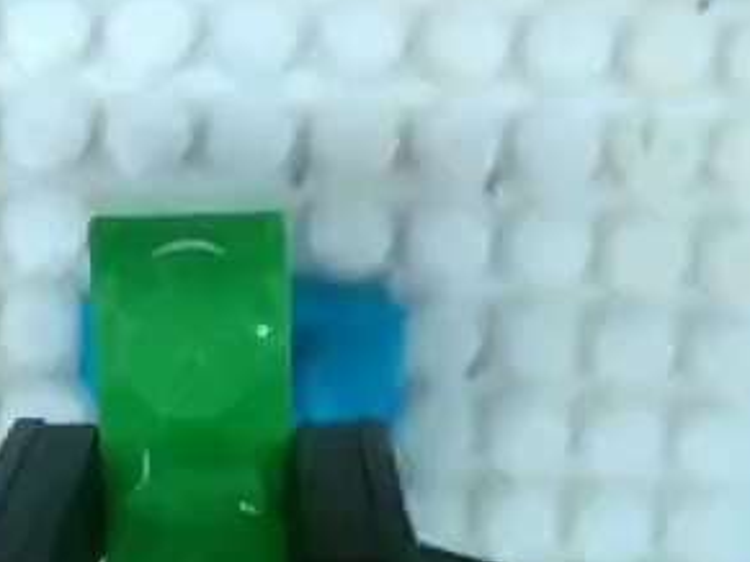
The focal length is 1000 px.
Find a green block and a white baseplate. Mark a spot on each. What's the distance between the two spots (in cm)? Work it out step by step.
Green block: at (189, 292), depth ~ 13.2 cm
White baseplate: at (516, 101), depth ~ 31.1 cm
Offset in the image plane ~ 9.5 cm
Depth offset = 31.1 - 13.2 = 17.9 cm
Total distance = sqrt(offset in the image plane**2 + depth offset**2) = sqrt(9.5**2 + 17.9**2) = 20.3 cm
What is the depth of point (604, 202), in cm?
31.7
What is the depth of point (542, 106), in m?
0.308
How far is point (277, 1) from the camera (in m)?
0.301
